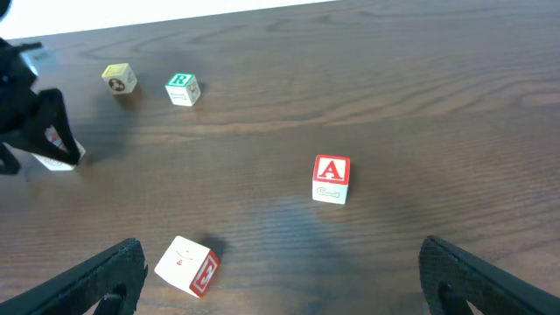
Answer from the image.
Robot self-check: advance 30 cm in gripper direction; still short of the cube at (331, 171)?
no
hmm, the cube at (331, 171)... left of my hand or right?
The lateral correction needed for the cube at (331, 171) is to the right.
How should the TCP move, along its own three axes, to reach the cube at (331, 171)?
Using the gripper's own axes, the move from the fingertips to the cube at (331, 171) is 4.5 cm right, 4.1 cm down and 14.4 cm forward.
